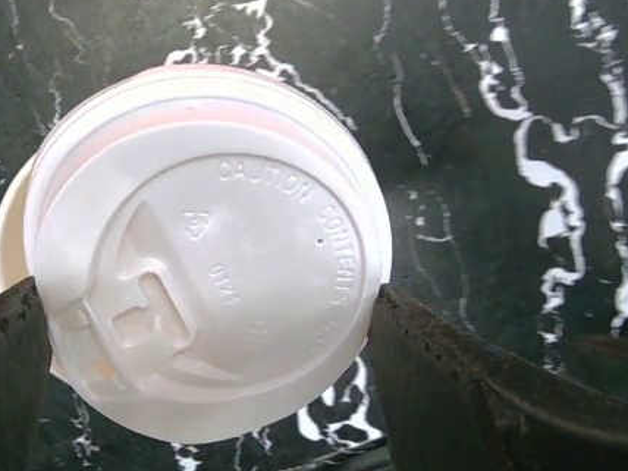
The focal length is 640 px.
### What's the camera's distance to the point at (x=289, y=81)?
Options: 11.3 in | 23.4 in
11.3 in

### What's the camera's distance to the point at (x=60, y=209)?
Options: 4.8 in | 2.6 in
4.8 in

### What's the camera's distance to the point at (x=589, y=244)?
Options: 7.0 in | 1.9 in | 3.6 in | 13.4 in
13.4 in

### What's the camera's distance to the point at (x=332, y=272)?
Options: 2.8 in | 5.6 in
5.6 in

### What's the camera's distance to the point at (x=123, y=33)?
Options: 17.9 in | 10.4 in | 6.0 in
10.4 in

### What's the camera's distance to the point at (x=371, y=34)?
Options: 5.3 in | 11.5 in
11.5 in

